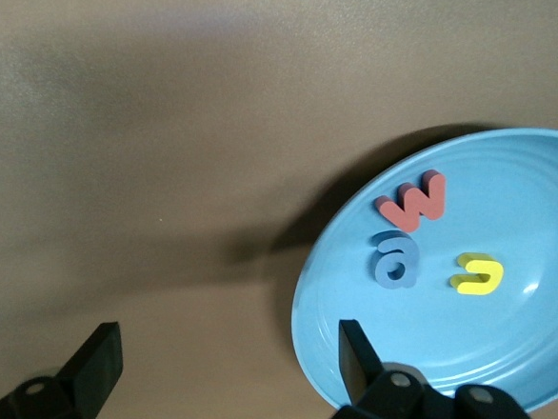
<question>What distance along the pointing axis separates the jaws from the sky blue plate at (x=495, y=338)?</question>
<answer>Along the gripper's pointing direction, the sky blue plate at (x=495, y=338) lies ahead of the fingertips by 6.2 centimetres.</answer>
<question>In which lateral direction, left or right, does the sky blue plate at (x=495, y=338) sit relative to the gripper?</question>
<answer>From the hand's current position, the sky blue plate at (x=495, y=338) is to the right.</answer>
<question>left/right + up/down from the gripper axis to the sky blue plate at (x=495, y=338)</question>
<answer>In the gripper frame, pointing the fingers straight at the sky blue plate at (x=495, y=338) calls for a shift of 16.4 centimetres to the right and 4.1 centimetres down.</answer>
